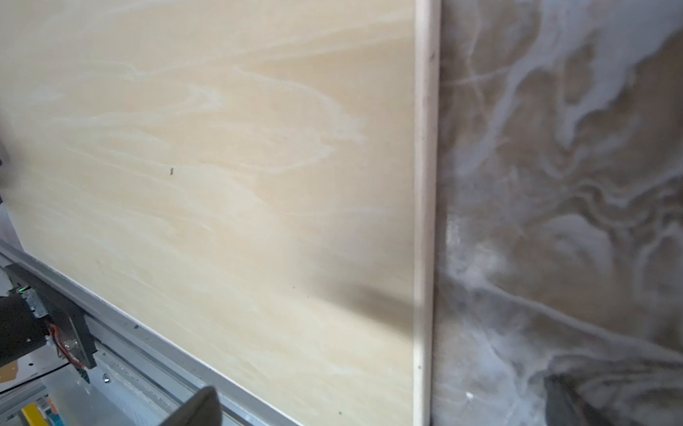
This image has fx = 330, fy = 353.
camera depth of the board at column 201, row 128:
13.8 centimeters
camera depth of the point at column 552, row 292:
8.0 centimeters
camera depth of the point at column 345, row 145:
10.0 centimeters
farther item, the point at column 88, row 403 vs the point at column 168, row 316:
The point at column 88, row 403
